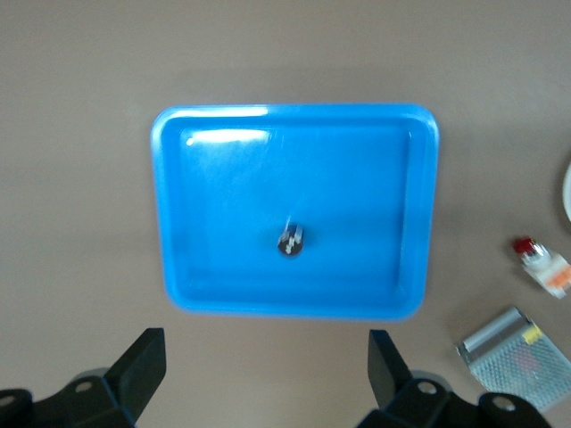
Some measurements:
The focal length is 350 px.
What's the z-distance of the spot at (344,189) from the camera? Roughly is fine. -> 43 cm
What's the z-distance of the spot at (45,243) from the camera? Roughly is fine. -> 48 cm
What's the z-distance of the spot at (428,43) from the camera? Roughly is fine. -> 38 cm
